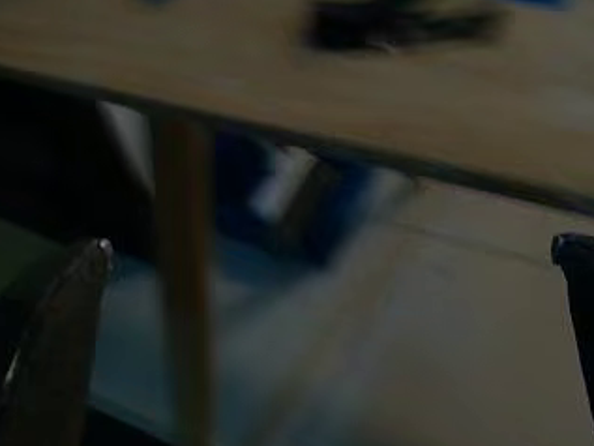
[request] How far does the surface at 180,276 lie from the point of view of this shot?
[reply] It's roughly 63.1 centimetres from the lens.
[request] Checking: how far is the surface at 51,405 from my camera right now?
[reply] 8.6 centimetres from the camera.
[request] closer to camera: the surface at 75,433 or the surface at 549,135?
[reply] The surface at 75,433, I think.
